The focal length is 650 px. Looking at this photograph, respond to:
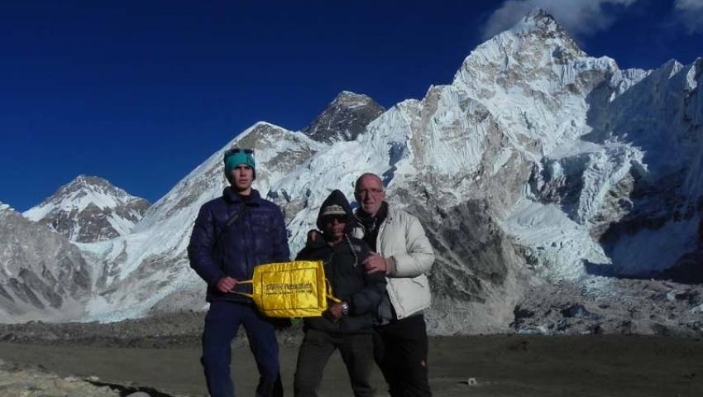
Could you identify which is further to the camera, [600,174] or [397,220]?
[600,174]

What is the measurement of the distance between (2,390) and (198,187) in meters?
59.7

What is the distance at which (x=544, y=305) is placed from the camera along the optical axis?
42.2 m

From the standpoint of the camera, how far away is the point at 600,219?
166ft

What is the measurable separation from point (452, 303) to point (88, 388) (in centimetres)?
3710

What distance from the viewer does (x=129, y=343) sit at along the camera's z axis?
35406 millimetres

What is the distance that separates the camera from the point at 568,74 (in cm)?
6306

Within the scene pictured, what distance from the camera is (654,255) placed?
47.6m

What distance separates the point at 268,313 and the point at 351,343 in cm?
72

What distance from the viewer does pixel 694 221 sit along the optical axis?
47.0m

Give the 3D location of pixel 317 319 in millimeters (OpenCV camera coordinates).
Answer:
(-276, 974, 5258)

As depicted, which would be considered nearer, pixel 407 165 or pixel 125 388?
pixel 125 388

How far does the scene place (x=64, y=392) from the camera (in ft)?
26.2

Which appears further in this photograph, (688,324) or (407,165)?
(407,165)

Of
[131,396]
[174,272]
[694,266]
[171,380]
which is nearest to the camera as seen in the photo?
[131,396]

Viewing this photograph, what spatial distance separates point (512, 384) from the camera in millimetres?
17516

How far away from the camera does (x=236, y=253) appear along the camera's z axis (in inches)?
216

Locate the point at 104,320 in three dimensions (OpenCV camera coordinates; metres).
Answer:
(-18.87, 9.32, 49.97)

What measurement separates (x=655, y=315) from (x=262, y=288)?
3461 cm

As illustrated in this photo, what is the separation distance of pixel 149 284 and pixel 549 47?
44.5m

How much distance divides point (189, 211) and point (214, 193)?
9.35ft

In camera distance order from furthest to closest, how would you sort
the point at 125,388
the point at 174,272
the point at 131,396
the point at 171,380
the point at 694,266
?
the point at 174,272 → the point at 694,266 → the point at 171,380 → the point at 125,388 → the point at 131,396

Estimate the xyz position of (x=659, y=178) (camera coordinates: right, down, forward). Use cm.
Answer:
(2386, -157, 5062)
